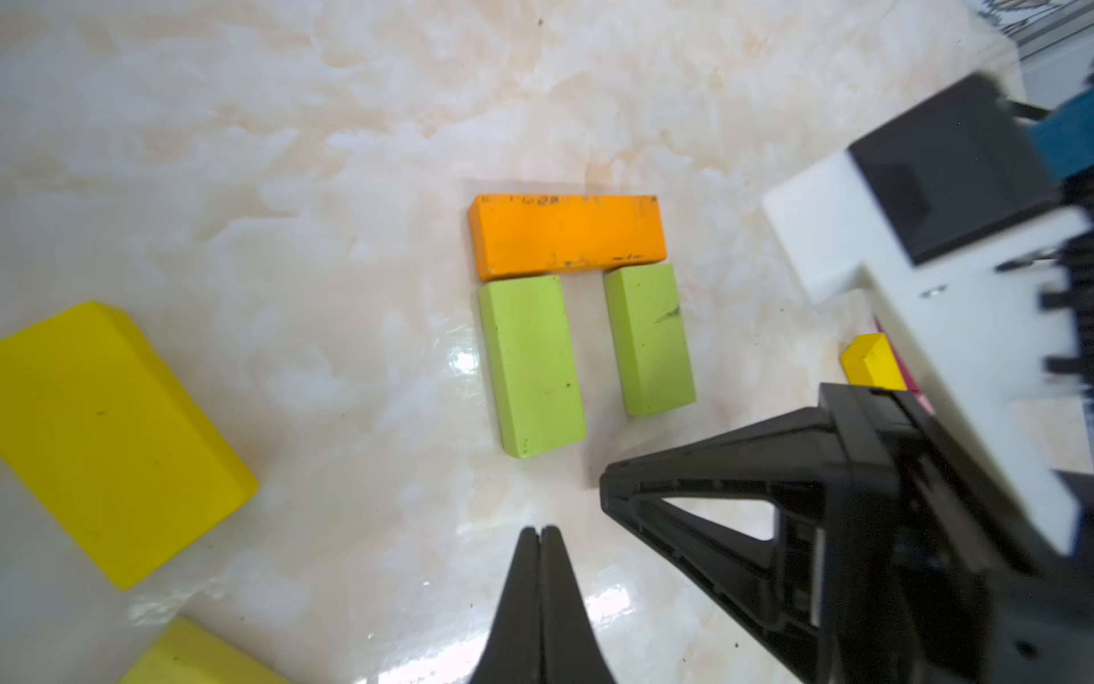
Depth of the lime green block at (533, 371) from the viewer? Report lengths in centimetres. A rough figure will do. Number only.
14
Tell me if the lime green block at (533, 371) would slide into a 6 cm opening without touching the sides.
yep
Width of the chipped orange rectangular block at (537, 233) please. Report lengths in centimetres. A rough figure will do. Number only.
3
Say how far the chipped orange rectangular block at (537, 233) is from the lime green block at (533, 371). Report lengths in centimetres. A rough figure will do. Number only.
5
